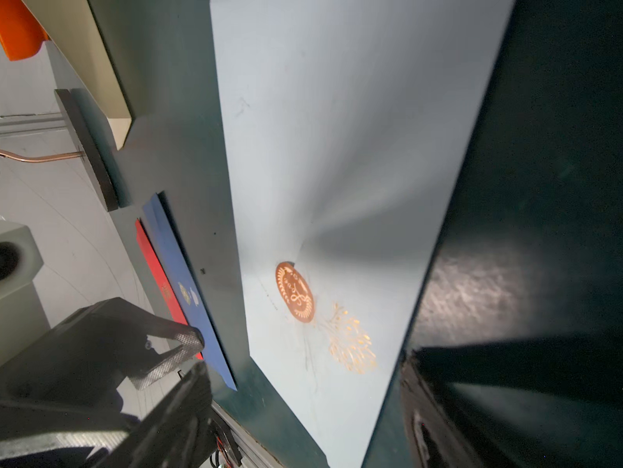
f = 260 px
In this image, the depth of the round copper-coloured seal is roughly 13.5 centimetres.
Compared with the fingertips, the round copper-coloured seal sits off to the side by 0.4 centimetres left.
